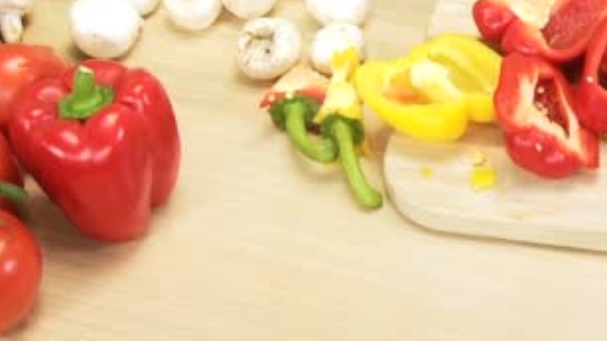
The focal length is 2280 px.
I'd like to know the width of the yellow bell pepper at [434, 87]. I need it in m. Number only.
0.06
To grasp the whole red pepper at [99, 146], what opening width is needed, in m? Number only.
0.09
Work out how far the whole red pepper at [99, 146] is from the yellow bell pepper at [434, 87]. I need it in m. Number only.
0.22
